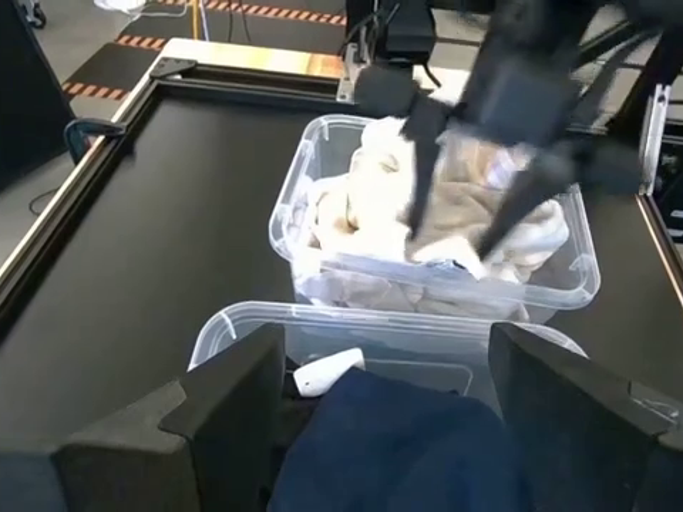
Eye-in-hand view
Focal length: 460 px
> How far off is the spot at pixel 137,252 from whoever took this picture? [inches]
20.6 in
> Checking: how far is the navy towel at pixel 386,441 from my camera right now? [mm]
295 mm
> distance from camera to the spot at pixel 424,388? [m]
0.311 m
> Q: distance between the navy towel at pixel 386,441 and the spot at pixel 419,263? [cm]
12.1 cm
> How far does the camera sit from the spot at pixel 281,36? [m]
2.624 m
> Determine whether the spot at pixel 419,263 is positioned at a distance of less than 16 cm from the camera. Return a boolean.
false
